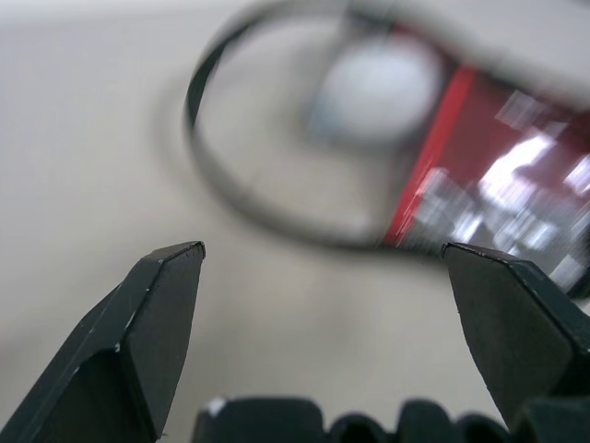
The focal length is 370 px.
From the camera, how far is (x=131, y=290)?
0.068m

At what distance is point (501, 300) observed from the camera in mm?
76

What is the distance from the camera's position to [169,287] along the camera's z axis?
2.98 inches

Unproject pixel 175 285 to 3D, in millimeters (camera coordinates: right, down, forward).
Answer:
(-26, 14, 80)

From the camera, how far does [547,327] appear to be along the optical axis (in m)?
0.064

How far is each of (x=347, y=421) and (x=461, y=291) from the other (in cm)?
5.2

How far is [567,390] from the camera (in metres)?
0.061

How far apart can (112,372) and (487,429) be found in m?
0.061

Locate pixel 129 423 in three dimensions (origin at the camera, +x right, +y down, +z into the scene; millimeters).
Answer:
(-29, 36, 64)

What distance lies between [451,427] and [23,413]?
0.065 metres

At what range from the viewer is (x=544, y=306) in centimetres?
6.5

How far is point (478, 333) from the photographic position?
8.5 cm

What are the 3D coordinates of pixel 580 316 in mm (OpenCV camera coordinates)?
(51, 16, 64)

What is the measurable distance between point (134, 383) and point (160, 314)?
0.044 ft

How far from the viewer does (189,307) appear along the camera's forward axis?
0.091 m

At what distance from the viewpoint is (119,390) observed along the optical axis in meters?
0.061
